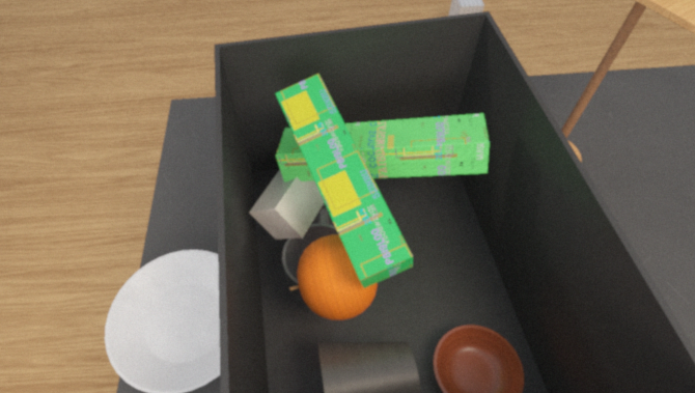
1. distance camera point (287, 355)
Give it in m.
0.51 m
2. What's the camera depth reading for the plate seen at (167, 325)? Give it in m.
0.52 m
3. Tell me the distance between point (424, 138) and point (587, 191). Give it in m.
0.15 m
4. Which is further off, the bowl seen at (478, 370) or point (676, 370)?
the bowl seen at (478, 370)
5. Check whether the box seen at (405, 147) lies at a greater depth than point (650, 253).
no
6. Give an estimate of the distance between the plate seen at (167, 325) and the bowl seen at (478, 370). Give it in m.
0.35 m
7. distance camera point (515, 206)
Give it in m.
0.50 m
